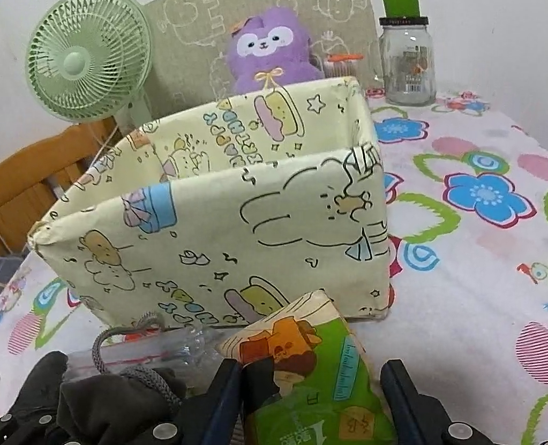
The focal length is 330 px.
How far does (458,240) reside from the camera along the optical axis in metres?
0.20

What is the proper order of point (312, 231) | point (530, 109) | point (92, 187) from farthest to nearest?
point (530, 109) → point (92, 187) → point (312, 231)

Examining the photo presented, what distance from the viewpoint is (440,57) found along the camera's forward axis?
1.668 feet

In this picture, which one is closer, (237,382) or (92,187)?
(237,382)

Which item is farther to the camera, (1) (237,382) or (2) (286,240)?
(2) (286,240)

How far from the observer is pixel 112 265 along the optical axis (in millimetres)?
160

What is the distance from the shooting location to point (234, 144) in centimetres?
27.1

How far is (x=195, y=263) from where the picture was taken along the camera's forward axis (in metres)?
0.15

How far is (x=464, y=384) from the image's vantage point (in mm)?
122

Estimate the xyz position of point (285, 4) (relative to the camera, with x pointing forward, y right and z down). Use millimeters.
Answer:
(503, 8, -398)

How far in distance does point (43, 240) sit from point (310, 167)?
14.9cm

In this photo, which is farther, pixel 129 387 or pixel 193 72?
pixel 193 72

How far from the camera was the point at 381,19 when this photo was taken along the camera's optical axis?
1.306 feet

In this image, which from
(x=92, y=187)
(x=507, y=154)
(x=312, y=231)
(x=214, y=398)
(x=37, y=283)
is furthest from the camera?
(x=37, y=283)

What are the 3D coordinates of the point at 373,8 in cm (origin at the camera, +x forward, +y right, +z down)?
(48.4, 15.8, -39.3)

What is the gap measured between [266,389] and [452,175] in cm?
25.2

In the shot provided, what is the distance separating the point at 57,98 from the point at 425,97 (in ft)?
1.81

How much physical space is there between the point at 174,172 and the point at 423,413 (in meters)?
0.28

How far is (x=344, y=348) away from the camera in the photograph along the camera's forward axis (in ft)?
0.36

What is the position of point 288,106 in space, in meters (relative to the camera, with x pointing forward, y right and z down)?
(0.248, 0.009, -0.091)

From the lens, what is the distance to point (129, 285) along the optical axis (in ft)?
0.56

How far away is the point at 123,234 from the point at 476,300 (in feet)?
0.62

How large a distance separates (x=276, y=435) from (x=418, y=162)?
0.28 meters
